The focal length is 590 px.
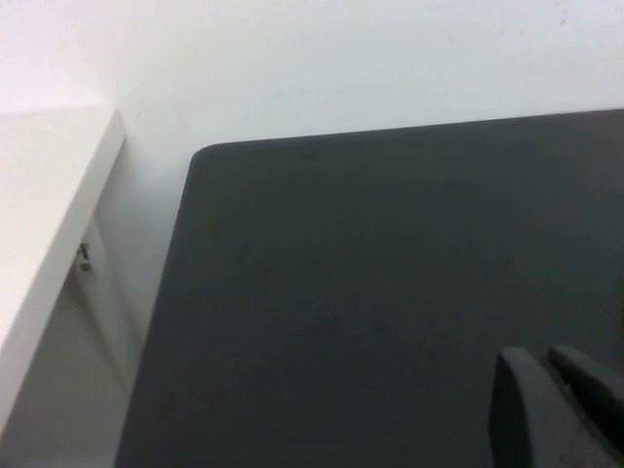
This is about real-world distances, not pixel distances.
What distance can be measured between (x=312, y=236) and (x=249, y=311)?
0.10 metres

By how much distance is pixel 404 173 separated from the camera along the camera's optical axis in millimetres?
573

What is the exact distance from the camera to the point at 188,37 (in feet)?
1.92

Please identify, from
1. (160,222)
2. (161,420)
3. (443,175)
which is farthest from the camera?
(160,222)

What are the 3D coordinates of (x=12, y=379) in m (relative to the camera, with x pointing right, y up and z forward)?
(-0.205, -0.095, 0.407)

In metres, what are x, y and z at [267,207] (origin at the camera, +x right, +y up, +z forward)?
(-0.043, 0.030, 0.541)

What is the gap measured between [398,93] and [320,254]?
0.749 feet

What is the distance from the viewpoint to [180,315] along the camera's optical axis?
17.14 inches

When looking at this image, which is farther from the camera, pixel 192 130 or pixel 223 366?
pixel 192 130

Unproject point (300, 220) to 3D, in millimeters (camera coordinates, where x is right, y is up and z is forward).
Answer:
(-12, 17, 520)

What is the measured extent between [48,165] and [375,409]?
0.43 meters

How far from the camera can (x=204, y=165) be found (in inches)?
24.17

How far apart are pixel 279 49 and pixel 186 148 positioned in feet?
0.51

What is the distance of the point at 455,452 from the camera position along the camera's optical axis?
0.33 m

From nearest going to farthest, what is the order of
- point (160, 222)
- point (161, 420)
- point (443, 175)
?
point (161, 420) → point (443, 175) → point (160, 222)

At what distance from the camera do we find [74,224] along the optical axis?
537 millimetres

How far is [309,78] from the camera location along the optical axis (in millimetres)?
607

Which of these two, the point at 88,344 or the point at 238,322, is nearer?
the point at 238,322

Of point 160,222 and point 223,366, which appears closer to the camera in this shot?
point 223,366

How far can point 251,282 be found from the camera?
45.8 centimetres

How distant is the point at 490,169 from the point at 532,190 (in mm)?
50

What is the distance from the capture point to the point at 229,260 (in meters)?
0.48

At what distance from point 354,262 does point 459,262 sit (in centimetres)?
8.1
